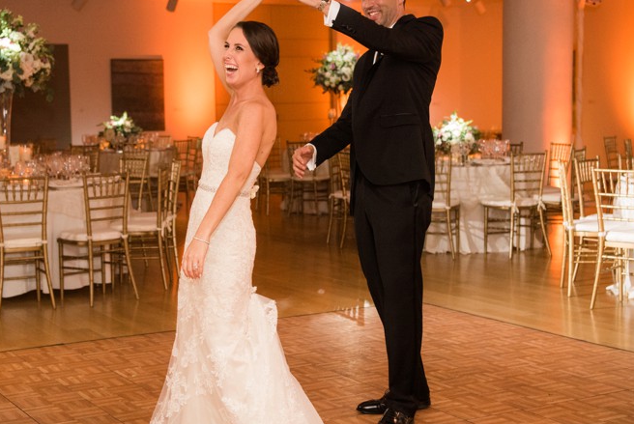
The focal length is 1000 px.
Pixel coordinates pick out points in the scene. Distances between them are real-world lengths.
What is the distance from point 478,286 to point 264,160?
439cm

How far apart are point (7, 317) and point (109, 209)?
47.7 inches

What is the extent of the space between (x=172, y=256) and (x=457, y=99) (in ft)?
39.4

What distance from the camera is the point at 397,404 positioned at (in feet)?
14.2

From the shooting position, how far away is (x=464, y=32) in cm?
2019

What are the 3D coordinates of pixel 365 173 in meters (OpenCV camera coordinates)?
(0.20, -0.16, 4.20)

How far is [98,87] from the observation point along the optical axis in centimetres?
1795

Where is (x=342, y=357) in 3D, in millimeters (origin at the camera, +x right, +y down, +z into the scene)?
(145, 825, 5680)

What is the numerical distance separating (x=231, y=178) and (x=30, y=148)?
5.60 metres

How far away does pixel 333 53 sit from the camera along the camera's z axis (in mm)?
12212

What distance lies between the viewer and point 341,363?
555 cm

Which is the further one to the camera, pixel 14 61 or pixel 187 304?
pixel 14 61

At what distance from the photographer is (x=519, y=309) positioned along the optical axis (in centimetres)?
706

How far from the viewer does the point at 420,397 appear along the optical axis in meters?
4.59

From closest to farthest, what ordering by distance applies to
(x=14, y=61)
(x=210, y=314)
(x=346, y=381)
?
(x=210, y=314), (x=346, y=381), (x=14, y=61)

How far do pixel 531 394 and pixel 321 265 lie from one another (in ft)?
14.2

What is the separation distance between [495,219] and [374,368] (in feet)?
15.4

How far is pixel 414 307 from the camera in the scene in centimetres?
430

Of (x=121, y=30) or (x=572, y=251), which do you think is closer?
(x=572, y=251)

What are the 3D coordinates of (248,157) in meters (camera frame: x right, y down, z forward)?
(-0.26, -0.20, 3.78)

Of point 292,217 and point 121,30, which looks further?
point 121,30

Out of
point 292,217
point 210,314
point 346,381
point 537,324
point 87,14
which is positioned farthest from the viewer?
point 87,14

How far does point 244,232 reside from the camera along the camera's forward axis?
3.90 m
